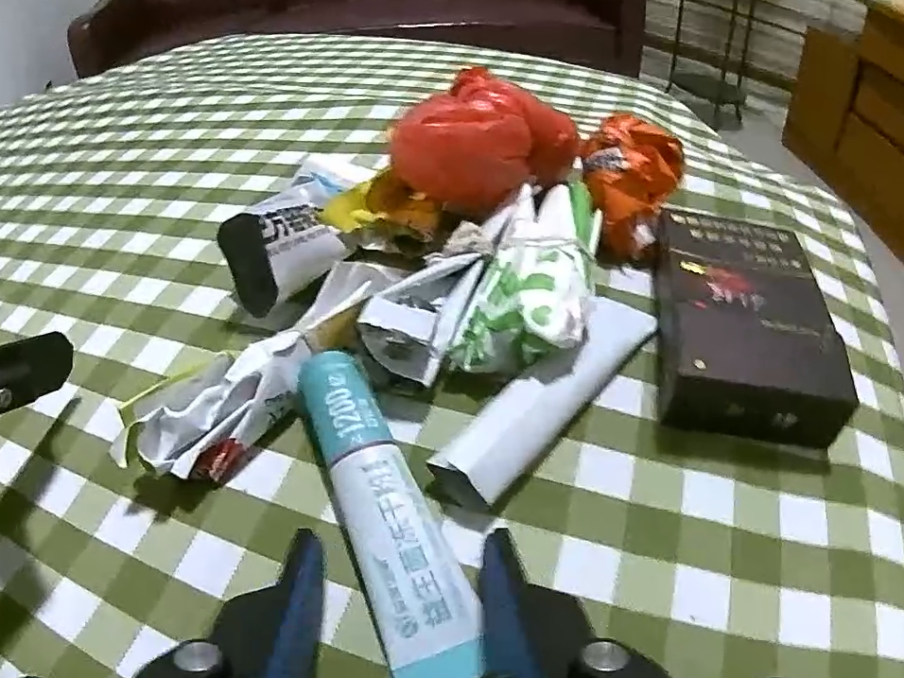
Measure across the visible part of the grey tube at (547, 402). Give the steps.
Physical size: about 1.8 cm
Edge pixels: (521, 375), (569, 425)
Apparent size = sqrt((569 - 521)^2 + (425 - 375)^2) = 69 px
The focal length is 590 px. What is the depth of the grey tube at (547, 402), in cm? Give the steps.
Depth = focal length * physical size / apparent size = 590 * 1.8 / 69 = 15.4 cm
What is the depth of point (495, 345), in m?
0.15
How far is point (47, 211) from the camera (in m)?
0.26
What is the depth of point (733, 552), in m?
0.12
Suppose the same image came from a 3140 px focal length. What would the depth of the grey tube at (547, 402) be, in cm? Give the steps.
Depth = focal length * physical size / apparent size = 3140 * 1.8 / 69 = 81.9 cm
